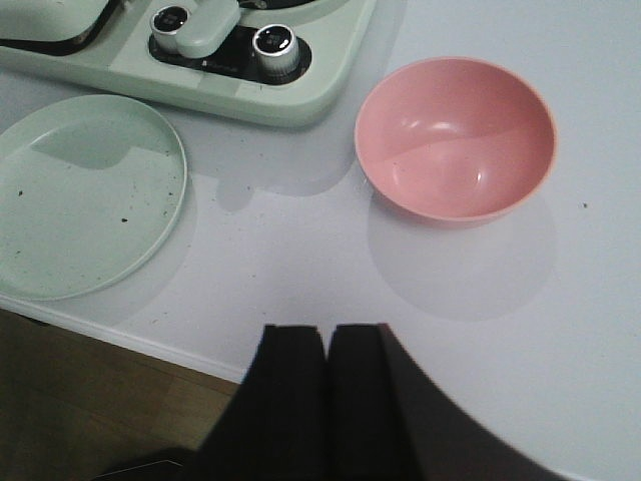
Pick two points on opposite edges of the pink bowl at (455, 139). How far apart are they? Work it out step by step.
True span: about 13.2 cm
Edge pixels: (369, 96), (541, 182)
Apparent span = sqrt((541 - 369)^2 + (182 - 96)^2) = 192 px
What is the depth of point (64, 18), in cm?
35.7
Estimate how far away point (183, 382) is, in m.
1.145
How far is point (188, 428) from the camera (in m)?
1.102
